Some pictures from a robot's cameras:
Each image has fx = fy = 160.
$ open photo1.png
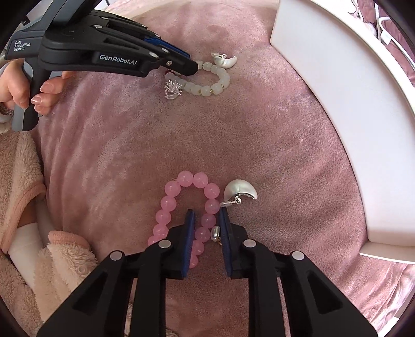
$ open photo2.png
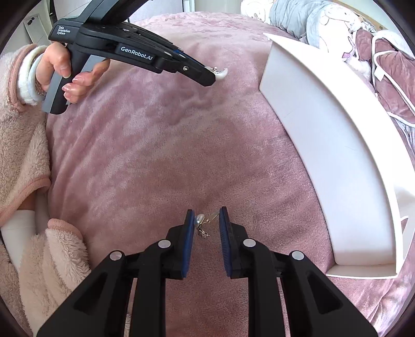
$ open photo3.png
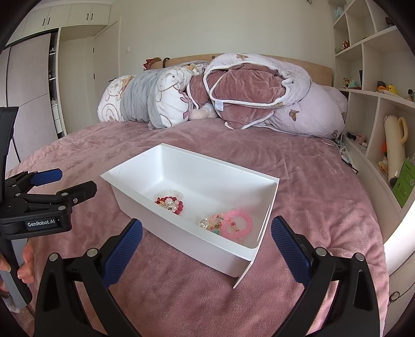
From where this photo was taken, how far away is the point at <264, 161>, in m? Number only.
0.540

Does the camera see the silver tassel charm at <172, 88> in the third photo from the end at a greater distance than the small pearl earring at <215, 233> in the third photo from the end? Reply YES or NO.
YES

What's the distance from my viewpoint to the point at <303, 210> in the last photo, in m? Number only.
0.320

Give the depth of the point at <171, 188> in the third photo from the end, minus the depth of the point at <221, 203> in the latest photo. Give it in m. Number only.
-0.243

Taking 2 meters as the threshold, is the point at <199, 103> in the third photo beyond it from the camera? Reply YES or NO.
NO

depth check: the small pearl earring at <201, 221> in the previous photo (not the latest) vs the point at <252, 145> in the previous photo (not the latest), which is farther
point at <252, 145> in the previous photo (not the latest)

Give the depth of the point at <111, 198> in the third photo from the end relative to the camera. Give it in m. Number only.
0.121

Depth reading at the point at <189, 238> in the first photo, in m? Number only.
0.081

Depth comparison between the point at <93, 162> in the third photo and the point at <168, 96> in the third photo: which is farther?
point at <168, 96> in the third photo

